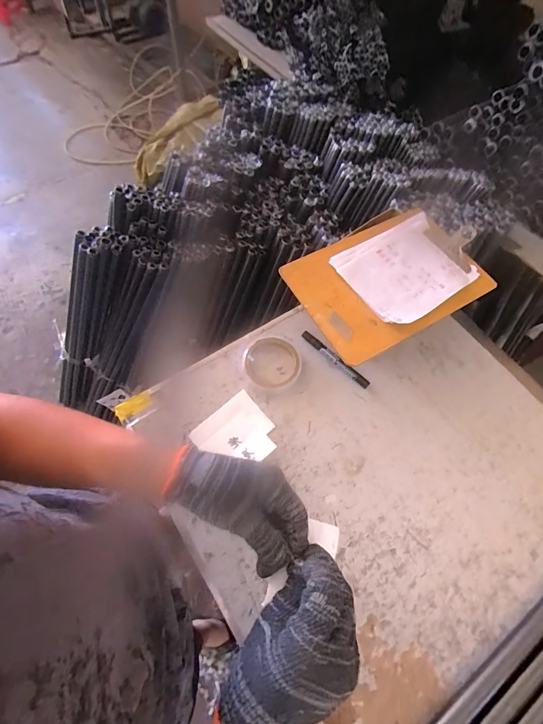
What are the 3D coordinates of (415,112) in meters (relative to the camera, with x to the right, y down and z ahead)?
(0.349, -0.608, 0.833)

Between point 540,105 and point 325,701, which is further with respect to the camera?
point 540,105

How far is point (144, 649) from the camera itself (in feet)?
0.957

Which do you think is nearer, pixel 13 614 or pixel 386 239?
pixel 13 614

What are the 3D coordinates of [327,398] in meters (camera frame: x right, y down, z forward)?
(0.091, 0.060, 0.558)

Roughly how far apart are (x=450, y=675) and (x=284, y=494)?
351 millimetres

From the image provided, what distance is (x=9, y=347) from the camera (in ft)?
4.777

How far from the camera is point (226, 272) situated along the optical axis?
0.817 metres

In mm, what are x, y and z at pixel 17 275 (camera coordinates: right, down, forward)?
(-1165, -397, 1574)

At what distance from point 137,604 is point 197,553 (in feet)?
0.533

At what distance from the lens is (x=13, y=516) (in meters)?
0.211

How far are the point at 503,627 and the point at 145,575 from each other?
1.473 ft

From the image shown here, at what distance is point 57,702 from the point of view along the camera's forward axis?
18.9cm

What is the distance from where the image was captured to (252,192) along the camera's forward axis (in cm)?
86.1

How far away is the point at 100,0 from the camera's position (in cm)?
194.4

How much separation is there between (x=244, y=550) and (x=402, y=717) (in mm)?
255

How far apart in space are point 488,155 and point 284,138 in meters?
0.476

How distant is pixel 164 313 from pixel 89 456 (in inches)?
24.28

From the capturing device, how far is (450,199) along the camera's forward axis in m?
0.720

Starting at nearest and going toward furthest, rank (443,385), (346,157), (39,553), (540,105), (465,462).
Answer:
(39,553) → (465,462) → (443,385) → (540,105) → (346,157)

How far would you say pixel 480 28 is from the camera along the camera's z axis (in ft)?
3.000

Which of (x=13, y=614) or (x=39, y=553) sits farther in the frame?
(x=39, y=553)

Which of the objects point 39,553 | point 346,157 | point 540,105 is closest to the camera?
point 39,553
